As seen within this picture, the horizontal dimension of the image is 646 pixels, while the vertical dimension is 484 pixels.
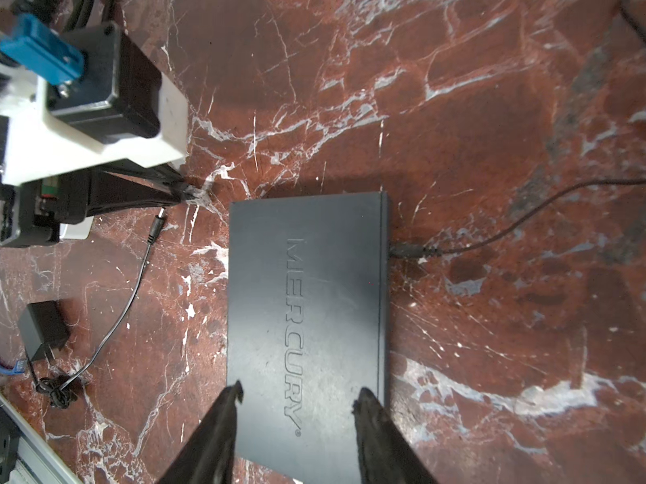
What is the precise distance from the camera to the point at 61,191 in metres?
0.13

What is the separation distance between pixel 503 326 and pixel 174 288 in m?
0.24

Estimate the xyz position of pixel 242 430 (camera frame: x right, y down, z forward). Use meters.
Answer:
(-0.053, 0.116, 0.173)

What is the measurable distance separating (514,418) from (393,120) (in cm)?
16.5

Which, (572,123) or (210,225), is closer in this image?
(572,123)

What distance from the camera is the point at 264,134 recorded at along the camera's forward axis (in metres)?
0.20

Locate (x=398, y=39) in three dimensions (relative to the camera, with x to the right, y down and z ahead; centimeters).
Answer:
(4.5, -11.5, 17.3)

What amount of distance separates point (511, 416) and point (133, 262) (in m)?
0.30

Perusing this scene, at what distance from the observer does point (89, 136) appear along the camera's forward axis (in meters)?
0.10

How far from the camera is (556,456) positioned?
0.478 feet

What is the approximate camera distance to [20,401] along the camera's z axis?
309 millimetres

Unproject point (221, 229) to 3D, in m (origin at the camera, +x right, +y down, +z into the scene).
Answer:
(-0.083, -0.009, 0.212)

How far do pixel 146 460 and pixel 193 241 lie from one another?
0.644 ft

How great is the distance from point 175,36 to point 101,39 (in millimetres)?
179

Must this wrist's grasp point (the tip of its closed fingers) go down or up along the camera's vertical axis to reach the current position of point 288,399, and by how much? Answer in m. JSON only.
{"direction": "down", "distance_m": 0.038}

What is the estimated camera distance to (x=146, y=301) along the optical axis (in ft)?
0.78

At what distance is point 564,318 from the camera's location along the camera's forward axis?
0.15 m

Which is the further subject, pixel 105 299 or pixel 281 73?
pixel 105 299

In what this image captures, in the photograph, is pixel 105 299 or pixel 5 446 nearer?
pixel 105 299

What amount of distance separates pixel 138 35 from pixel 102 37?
0.22 meters

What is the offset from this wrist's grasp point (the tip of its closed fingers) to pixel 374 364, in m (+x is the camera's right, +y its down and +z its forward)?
(0.038, 0.010, 0.055)

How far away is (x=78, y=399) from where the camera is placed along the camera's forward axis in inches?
10.58

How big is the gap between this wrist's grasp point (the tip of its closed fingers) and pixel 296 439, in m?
0.09

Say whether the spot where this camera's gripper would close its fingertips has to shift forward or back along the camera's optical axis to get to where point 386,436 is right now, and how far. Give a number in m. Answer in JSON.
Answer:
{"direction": "back", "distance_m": 0.023}

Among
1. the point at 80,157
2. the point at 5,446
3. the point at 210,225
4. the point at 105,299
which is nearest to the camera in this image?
the point at 80,157

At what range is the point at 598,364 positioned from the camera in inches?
5.59

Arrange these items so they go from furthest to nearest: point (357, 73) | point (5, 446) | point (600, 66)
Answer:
point (5, 446)
point (357, 73)
point (600, 66)
